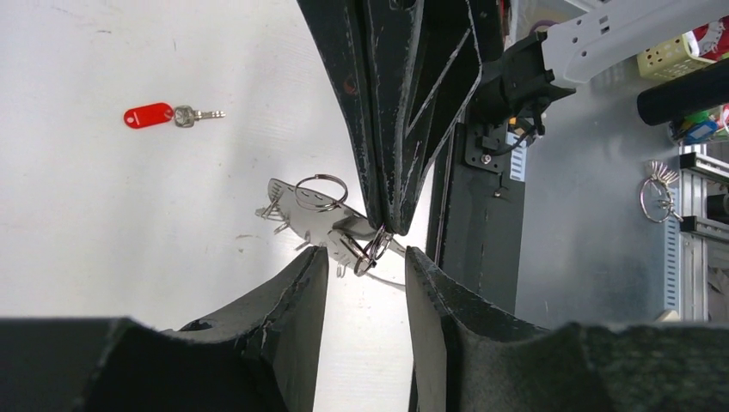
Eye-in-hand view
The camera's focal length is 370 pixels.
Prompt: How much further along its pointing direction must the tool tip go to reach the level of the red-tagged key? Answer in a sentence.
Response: To be level with the red-tagged key, the gripper must still advance 0.255 metres.

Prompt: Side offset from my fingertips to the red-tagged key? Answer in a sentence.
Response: The lateral shift required before the jaws line up with the red-tagged key is 0.239 metres to the left.

